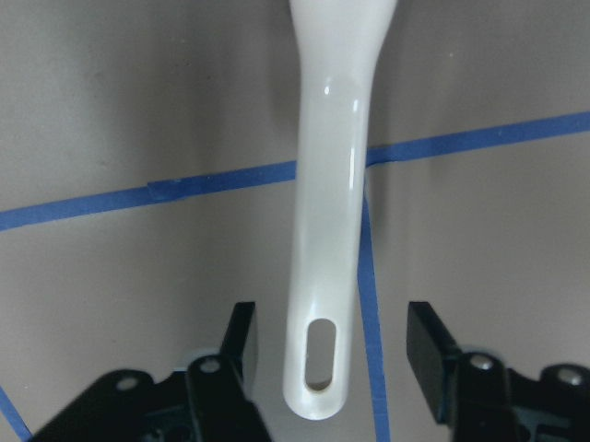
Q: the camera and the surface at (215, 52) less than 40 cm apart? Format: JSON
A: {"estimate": true}
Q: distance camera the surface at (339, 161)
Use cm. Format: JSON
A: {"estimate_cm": 16.0}
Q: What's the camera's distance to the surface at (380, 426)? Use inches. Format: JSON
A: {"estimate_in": 11.6}
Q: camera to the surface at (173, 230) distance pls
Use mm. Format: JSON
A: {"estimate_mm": 224}
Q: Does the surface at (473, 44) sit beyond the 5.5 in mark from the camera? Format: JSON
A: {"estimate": true}
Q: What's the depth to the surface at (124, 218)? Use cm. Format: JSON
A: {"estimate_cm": 22.1}
